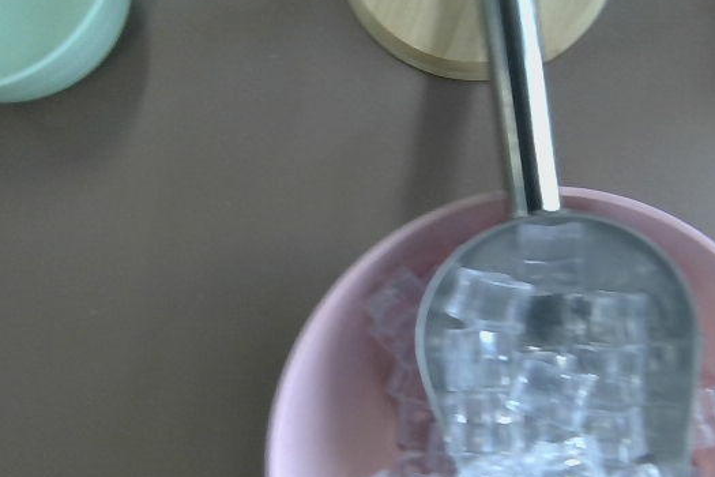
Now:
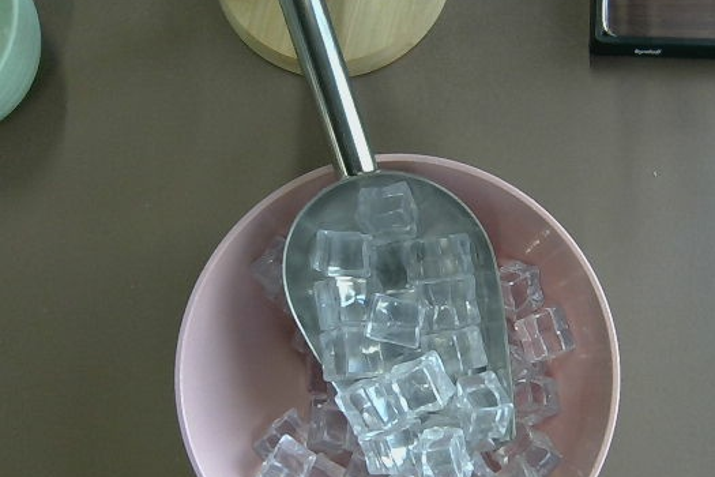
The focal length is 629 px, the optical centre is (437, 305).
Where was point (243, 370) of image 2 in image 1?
[335, 418]
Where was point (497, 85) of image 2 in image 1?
[651, 109]
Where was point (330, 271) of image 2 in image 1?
[471, 321]
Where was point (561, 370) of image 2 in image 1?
[712, 459]
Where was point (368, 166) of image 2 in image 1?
[553, 205]
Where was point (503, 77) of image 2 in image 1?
[658, 100]
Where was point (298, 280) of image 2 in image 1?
[430, 326]
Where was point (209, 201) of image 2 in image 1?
[301, 204]
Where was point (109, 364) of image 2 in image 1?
[165, 381]
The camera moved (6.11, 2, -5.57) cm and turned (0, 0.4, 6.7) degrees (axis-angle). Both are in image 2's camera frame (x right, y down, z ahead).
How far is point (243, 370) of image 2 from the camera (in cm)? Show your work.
Same point in image 1: (335, 418)
Lens distortion: small
Without the rotation = (335, 418) rotated by (0, -0.4, -6.7) degrees = (344, 430)
Parallax in x = 344 − 243 = 101 px
Pixels from centre = 344 − 437 = -93 px
Depth = (focal length × move right − pixels from centre × move ahead) ÷ parallax = (629 × 6.11 − (-93) × (-5.57)) ÷ 101 = (3843.19 − 518.01) ÷ 101 = 3325.18 ÷ 101 = 32.9 cm
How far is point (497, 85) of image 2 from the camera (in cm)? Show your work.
Same point in image 1: (651, 109)
Lens distortion: small
Without the rotation = (651, 109) rotated by (0, -0.4, -6.7) degrees = (622, 86)
Parallax in x = 622 − 497 = 125 px
Pixels from centre = 622 − 437 = 185 px
Depth = (focal length × move right − pixels from centre × move ahead) ÷ parallax = (629 × 6.11 − 185 × (-5.57)) ÷ 125 = (3843.19 − (-1030.45)) ÷ 125 = 4873.64 ÷ 125 = 39.0 cm
